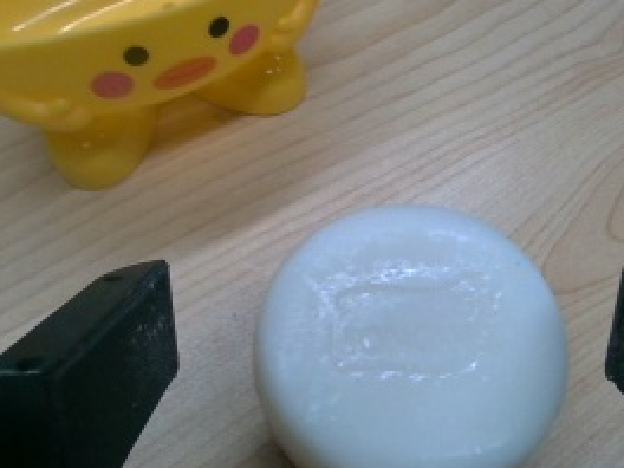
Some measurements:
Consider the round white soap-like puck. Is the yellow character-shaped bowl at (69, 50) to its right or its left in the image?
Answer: left
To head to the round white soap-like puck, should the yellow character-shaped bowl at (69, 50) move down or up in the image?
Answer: down
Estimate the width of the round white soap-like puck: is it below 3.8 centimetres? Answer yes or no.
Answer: No.
